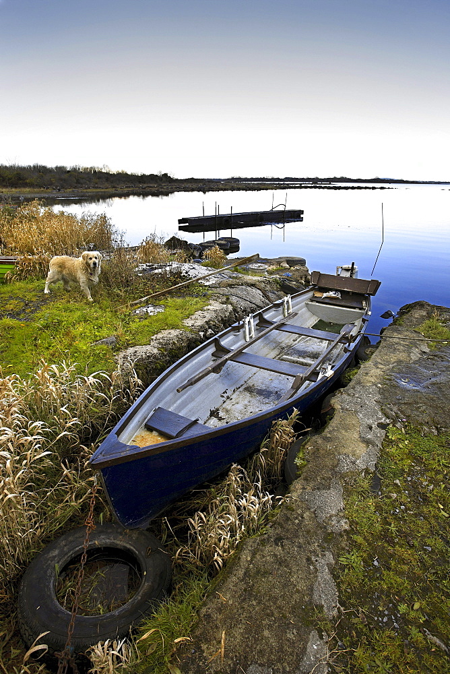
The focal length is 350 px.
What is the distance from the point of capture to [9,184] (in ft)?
134

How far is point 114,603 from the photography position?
3314 millimetres

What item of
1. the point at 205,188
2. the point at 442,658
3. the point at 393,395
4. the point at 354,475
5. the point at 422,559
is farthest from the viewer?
the point at 205,188

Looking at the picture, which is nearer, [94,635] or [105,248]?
[94,635]

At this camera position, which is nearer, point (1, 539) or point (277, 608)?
point (277, 608)

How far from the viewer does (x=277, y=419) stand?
4.92 metres

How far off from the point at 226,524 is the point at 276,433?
58.2 inches

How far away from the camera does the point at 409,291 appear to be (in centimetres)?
1681

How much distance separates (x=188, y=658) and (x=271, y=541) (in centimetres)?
112

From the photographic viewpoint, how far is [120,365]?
5793 millimetres

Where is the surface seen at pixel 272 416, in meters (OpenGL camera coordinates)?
(0.64, -1.07, -4.74)

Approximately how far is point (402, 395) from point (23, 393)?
18.2 ft

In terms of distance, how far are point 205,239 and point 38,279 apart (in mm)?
16654

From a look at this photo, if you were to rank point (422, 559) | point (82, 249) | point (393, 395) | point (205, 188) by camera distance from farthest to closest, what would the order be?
1. point (205, 188)
2. point (82, 249)
3. point (393, 395)
4. point (422, 559)

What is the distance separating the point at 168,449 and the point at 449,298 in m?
16.6

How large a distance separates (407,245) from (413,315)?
19.4 m

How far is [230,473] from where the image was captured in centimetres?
416

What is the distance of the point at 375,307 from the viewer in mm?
14781

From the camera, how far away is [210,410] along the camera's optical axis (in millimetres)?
5590

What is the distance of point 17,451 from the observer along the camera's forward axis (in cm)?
395

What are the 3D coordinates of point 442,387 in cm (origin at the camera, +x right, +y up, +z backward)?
(356, -82, -579)

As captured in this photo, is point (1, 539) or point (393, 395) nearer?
point (1, 539)

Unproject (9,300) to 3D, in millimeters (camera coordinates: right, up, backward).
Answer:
(-4741, 806, -7777)
